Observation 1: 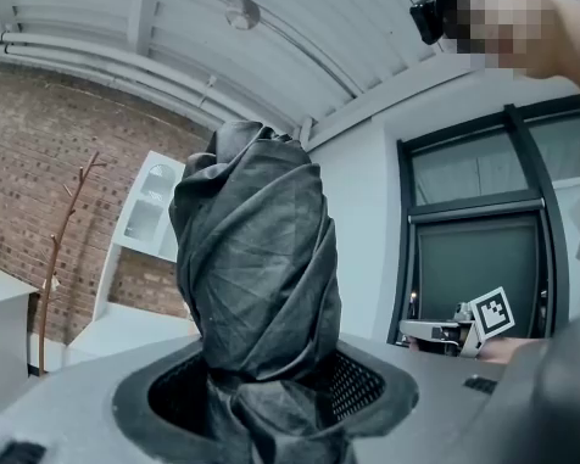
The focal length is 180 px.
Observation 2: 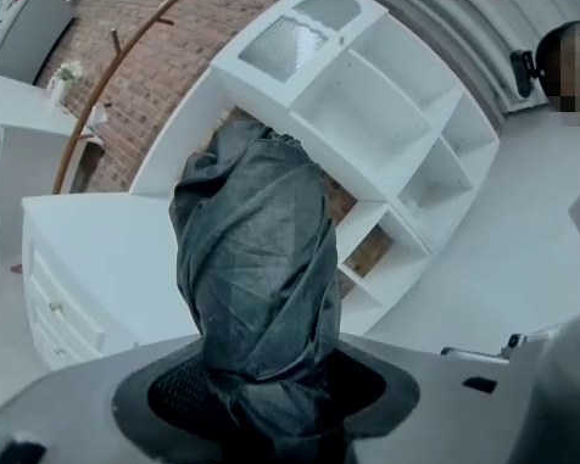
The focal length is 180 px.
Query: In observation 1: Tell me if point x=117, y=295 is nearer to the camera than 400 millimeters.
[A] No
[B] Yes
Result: A
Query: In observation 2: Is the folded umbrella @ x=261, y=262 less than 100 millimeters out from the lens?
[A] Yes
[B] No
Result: A
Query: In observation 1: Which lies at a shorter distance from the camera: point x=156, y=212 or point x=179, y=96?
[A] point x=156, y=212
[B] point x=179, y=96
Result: A
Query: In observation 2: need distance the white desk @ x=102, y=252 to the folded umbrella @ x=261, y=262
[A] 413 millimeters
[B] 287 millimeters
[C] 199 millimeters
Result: A
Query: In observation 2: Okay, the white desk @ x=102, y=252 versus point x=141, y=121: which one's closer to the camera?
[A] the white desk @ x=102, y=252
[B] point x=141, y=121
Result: A
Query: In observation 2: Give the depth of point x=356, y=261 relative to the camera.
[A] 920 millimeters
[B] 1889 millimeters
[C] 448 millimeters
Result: A
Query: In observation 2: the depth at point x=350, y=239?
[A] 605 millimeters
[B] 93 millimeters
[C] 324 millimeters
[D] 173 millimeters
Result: A
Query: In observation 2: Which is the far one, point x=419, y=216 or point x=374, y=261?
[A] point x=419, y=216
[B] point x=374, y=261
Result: B
